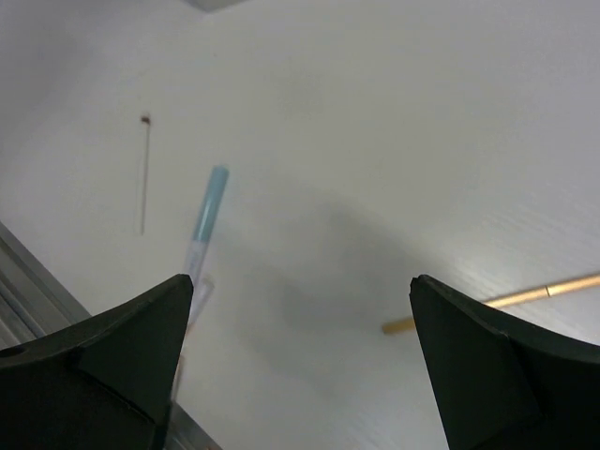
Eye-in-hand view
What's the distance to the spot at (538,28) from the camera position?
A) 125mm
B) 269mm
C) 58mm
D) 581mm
B
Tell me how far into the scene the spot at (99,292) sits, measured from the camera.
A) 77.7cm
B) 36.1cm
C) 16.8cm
B
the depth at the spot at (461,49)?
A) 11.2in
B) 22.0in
A
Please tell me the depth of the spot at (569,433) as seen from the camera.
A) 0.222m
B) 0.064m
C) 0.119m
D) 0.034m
B
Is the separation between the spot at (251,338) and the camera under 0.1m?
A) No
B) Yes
A
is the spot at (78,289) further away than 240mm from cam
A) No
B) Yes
B
